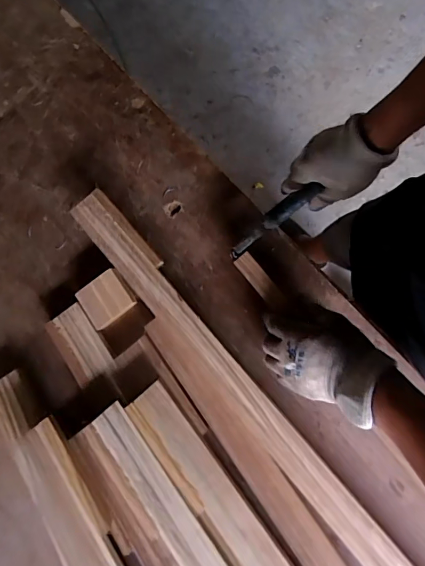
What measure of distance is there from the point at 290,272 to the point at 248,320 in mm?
90

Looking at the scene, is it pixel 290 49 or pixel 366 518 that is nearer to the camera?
pixel 366 518

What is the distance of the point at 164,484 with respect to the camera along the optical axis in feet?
1.801

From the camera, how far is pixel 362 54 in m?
1.249

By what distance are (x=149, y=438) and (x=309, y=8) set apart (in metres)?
1.442

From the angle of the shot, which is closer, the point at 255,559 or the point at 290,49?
the point at 255,559

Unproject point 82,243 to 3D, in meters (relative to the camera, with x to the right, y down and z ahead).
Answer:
(-0.198, -0.073, 0.618)

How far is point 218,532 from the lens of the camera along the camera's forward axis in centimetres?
54.0

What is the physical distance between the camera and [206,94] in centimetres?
131.1

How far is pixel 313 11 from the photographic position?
1.234 meters

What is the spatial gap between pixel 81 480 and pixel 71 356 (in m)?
0.140

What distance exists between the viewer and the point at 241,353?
590mm

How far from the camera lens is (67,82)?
617 millimetres

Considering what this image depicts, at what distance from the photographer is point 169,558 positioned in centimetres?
55.9

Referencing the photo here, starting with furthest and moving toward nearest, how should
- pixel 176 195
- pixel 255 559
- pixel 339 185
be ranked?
pixel 176 195 → pixel 255 559 → pixel 339 185

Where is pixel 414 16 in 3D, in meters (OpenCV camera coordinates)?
(0.725, -0.952, 1.182)

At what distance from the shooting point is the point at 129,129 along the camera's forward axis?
24.07 inches

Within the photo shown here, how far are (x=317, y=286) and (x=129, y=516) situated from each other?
0.362 m

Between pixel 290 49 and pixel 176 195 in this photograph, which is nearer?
pixel 176 195

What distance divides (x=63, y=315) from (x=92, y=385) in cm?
10.0

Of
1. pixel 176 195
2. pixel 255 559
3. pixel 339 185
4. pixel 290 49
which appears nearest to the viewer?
pixel 339 185

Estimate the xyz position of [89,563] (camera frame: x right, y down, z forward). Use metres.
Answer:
(-0.134, 0.288, 0.544)

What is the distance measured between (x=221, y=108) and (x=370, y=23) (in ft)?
2.086
